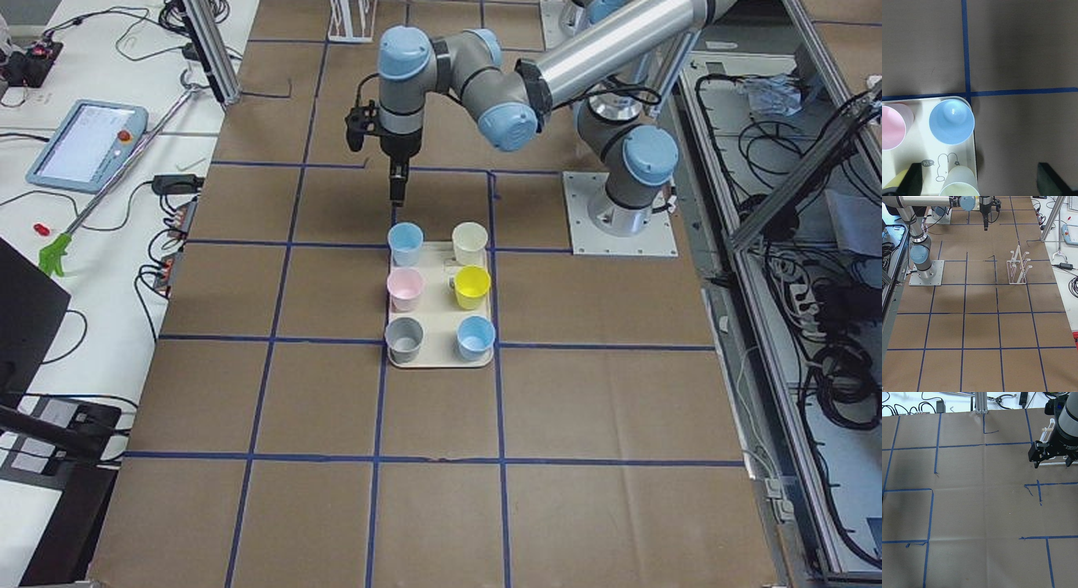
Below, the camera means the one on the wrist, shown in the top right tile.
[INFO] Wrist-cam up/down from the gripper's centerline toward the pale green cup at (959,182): Down.
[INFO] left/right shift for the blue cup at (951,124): Left by 45 mm.
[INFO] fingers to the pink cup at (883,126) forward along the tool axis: 205 mm.
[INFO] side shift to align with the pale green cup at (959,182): Left by 26 mm.
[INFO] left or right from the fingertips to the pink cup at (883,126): Left.
